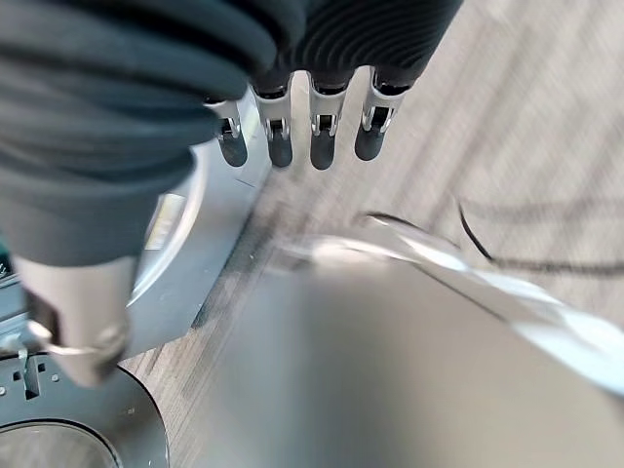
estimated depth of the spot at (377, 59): 76 millimeters
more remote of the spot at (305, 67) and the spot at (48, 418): the spot at (48, 418)
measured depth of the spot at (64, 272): 75 millimeters
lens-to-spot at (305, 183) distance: 616 millimeters
